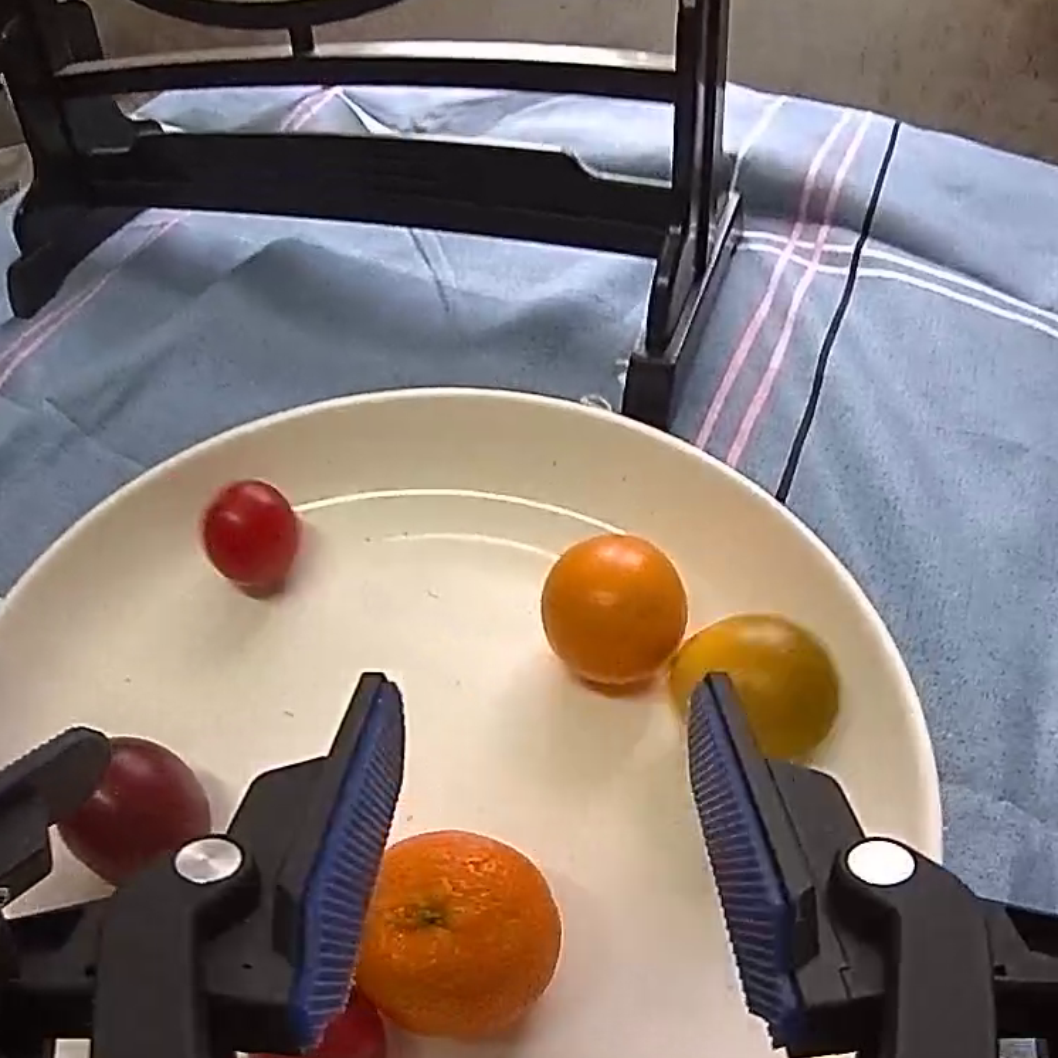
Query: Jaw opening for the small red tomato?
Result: 0.032 m
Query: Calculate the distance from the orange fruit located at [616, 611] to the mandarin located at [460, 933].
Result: 0.087 m
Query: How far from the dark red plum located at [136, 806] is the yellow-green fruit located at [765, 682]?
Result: 0.146 m
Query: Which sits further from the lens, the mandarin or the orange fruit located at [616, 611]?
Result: the orange fruit
